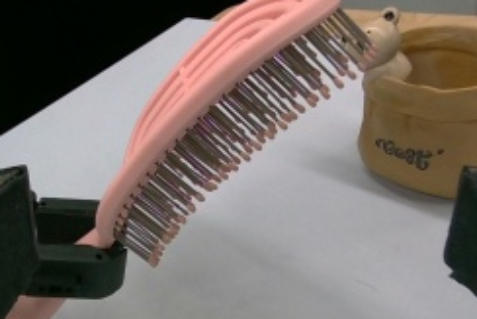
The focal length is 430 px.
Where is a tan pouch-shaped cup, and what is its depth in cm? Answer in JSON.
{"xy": [438, 114], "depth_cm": 21.1}
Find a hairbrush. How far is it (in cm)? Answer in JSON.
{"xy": [262, 65], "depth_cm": 12.5}
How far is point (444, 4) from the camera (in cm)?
133.5
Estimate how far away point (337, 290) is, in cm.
22.3
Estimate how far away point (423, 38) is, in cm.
25.4
